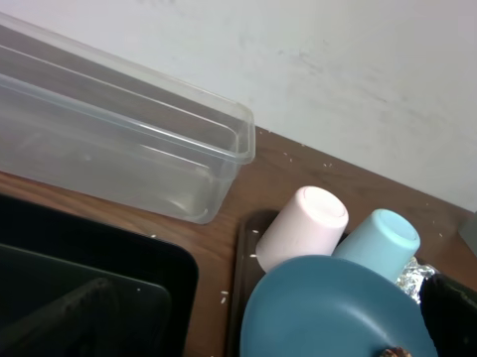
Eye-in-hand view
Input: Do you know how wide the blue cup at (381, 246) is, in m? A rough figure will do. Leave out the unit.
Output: 0.06
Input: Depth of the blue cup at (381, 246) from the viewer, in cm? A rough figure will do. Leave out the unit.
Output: 31
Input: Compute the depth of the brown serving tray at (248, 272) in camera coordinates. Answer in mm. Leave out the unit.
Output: 313
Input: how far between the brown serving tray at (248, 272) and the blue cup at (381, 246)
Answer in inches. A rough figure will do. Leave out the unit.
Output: 5
